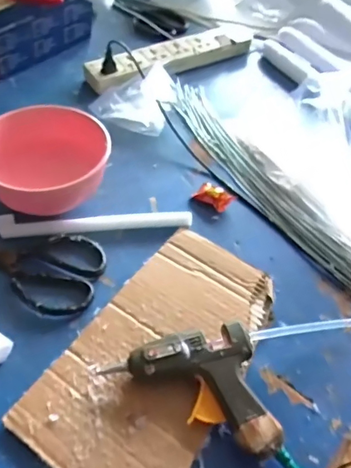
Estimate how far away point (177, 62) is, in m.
0.726
